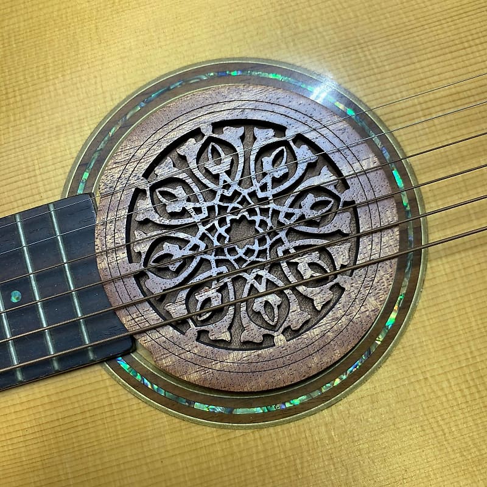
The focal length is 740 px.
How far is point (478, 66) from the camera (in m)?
0.259
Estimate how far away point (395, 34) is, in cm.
26.3
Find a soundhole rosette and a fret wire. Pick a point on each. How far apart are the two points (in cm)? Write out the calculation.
Soundhole rosette: at (245, 214), depth ≈ 25.1 cm
Fret wire: at (69, 278), depth ≈ 25.4 cm
Difference in the image plane ≈ 6.4 cm
Depth difference = 25.4 − 25.1 = 0.3 cm
Total distance = √(difference in the image plane² + depth difference²) = √(6.4² + 0.3²) = 6.4 cm
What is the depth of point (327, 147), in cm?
25.4
